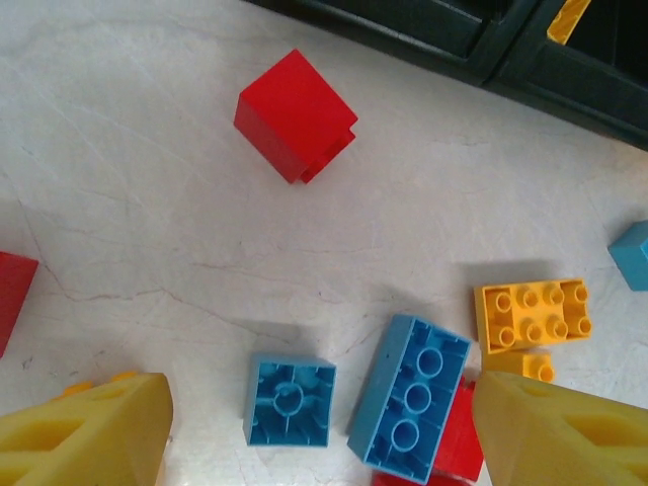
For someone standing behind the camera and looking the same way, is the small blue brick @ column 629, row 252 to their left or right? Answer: Right
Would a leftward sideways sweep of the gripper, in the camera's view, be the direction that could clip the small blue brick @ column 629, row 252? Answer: No
